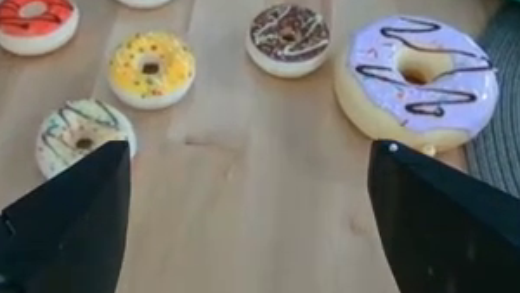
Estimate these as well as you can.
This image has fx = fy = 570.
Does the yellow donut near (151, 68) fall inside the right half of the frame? No
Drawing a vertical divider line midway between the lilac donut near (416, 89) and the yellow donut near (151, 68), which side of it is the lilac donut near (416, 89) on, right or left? Right
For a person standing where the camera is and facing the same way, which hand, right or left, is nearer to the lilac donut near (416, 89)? Right
